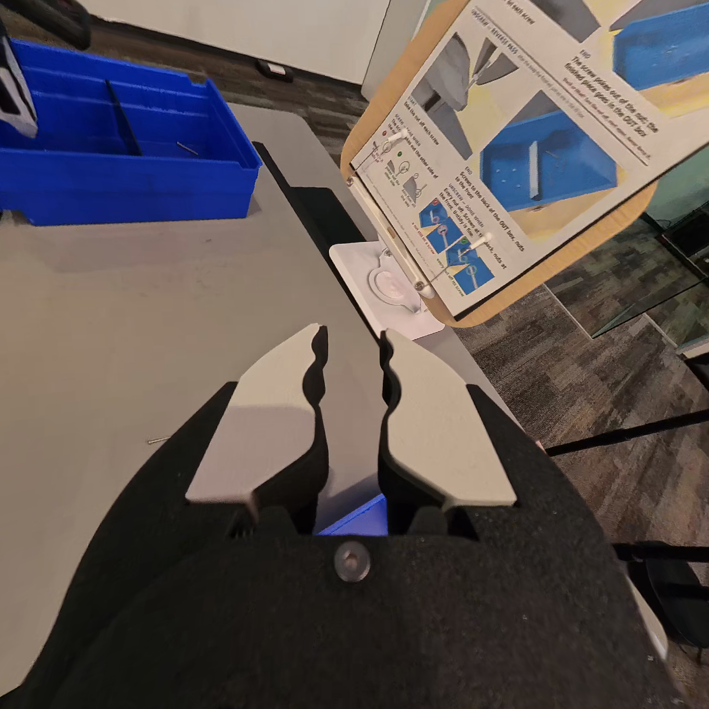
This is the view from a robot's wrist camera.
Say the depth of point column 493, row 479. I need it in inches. roughly 2.6 inches
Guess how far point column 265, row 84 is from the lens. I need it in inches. roughly 91.6 inches
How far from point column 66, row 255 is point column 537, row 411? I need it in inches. roughly 76.3 inches
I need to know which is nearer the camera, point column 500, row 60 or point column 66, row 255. point column 500, row 60
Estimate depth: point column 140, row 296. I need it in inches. roughly 14.7 inches
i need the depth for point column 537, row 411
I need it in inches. roughly 65.3 inches
